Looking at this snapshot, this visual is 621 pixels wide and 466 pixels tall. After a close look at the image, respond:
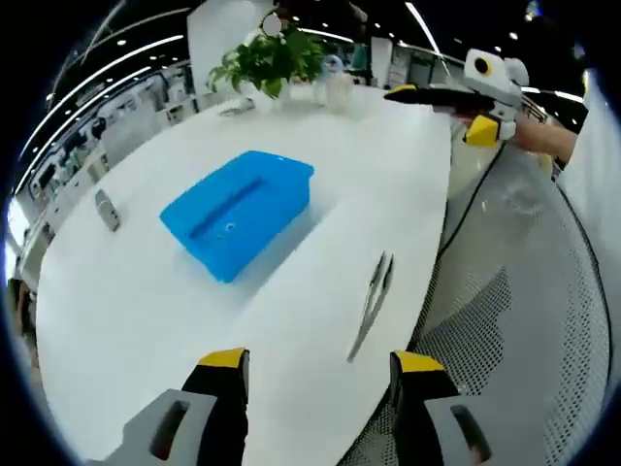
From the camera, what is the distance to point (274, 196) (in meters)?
0.28

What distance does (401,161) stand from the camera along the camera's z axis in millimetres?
362

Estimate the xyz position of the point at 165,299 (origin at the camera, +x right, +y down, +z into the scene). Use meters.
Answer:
(-0.179, 0.055, 0.180)

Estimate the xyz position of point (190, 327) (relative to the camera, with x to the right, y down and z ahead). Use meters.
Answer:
(-0.131, 0.076, 0.165)

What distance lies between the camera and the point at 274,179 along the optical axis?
280mm

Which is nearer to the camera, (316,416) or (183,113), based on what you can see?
(316,416)

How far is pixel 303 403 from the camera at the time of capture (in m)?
0.13

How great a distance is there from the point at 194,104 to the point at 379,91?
2.96 metres

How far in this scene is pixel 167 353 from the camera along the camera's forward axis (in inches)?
5.67

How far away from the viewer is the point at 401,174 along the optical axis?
0.33 m

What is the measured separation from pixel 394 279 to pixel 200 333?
8.05 inches

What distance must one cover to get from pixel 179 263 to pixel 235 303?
3.98 inches

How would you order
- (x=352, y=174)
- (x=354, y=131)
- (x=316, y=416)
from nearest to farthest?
1. (x=316, y=416)
2. (x=352, y=174)
3. (x=354, y=131)

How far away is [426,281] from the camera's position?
7.93 inches

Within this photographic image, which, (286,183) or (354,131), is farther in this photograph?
(354,131)

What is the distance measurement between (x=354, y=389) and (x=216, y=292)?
162 mm

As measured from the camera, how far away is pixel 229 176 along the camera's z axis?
0.806 ft
